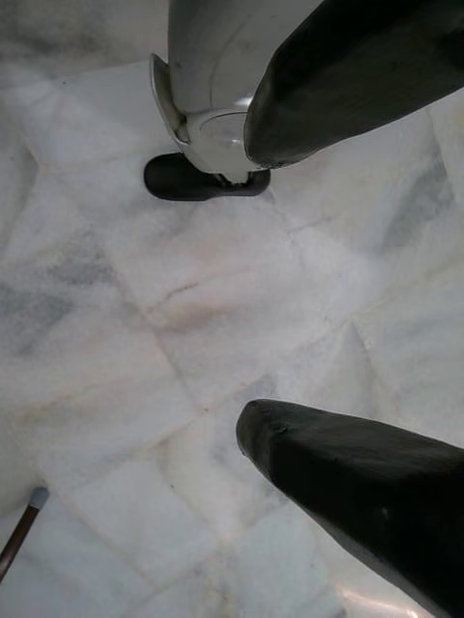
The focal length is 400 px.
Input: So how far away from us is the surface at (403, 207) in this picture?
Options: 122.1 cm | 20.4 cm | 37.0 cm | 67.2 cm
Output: 67.2 cm
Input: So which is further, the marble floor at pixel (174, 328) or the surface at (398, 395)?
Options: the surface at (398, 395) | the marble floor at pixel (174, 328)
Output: the surface at (398, 395)
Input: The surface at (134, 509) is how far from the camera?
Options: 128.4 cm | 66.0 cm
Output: 66.0 cm
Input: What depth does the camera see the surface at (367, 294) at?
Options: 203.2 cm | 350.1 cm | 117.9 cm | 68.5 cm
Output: 68.5 cm
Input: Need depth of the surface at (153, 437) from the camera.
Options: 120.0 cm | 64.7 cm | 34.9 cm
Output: 64.7 cm
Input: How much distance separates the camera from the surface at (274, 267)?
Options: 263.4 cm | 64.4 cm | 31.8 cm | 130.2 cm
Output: 64.4 cm
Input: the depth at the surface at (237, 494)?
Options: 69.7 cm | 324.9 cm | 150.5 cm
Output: 69.7 cm
